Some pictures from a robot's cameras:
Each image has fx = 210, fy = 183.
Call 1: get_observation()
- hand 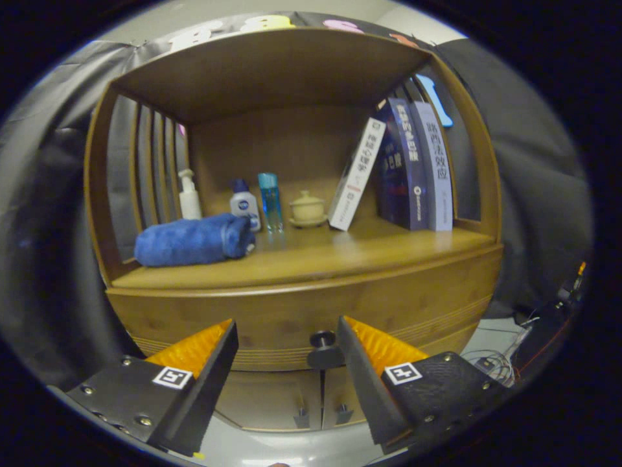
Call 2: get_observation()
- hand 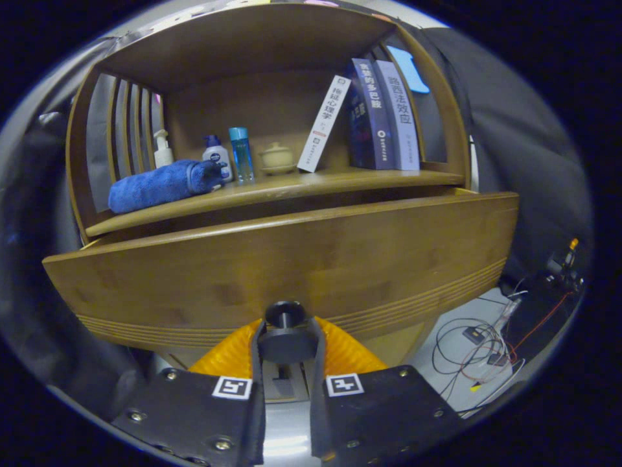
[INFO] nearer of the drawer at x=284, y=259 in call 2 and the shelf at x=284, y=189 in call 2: The drawer.
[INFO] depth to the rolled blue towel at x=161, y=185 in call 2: 22 centimeters.
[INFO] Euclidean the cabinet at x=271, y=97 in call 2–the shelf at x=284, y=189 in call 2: 44 centimeters.
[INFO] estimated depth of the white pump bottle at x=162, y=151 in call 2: 35 centimeters.
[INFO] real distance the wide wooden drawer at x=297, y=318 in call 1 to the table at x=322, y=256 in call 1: 9 centimeters.
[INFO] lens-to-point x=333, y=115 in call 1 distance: 49 centimeters.
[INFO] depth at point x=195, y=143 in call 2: 45 centimeters.
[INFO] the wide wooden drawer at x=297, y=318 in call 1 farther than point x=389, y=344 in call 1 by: 9 centimeters.
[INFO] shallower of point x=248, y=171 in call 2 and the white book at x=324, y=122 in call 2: The white book at x=324, y=122 in call 2.
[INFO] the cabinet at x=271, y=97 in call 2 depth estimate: 44 centimeters.
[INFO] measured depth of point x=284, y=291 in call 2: 14 centimeters.
